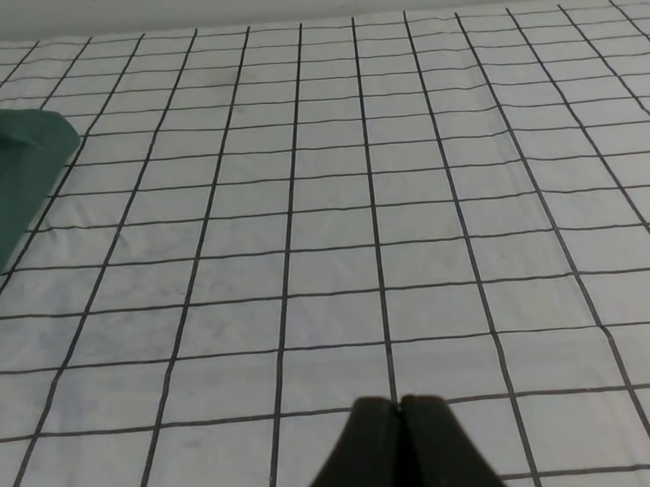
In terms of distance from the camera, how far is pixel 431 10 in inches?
28.45

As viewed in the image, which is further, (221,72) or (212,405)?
(221,72)

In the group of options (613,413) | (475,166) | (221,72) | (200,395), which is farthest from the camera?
(221,72)

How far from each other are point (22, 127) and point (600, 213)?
13.17 inches

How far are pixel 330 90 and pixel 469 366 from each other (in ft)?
1.018

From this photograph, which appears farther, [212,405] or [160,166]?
[160,166]

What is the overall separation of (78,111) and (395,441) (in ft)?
1.764

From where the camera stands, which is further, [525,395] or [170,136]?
[170,136]

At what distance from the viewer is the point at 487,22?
68.5 centimetres

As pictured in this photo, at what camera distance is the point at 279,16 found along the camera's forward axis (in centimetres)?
73.2

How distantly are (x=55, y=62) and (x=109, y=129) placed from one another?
0.512 feet

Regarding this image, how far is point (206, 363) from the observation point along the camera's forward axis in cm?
35.6

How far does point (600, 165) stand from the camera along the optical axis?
18.51 inches

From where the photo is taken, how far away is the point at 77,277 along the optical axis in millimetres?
412

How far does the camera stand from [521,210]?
17.04 inches

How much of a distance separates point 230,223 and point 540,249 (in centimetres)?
17.1

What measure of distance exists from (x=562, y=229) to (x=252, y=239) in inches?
6.63

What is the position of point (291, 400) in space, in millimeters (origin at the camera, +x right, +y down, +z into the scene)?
(-14, 66, 331)

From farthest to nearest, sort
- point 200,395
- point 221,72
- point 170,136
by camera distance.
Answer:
point 221,72 → point 170,136 → point 200,395

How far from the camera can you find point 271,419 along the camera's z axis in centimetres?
32.3

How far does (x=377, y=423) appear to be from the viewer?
0.338 feet

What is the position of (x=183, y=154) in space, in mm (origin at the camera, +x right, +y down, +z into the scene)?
(-91, -57, 514)

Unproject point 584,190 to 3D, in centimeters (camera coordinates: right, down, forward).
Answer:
(15.0, -3.1, 44.8)
